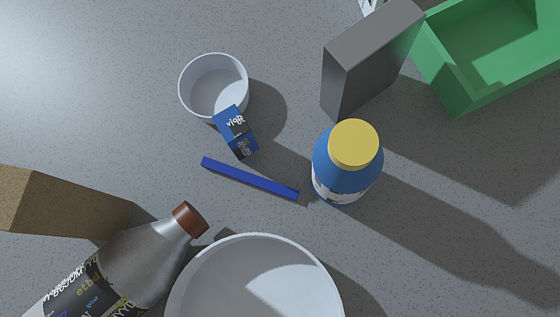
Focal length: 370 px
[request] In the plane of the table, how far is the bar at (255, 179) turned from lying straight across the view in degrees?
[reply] 21°
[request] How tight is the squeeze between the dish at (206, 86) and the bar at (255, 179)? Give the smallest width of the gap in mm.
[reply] 32 millimeters
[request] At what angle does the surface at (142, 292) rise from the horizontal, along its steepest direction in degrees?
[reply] 49°
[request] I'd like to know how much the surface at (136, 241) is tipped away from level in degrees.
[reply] 33°
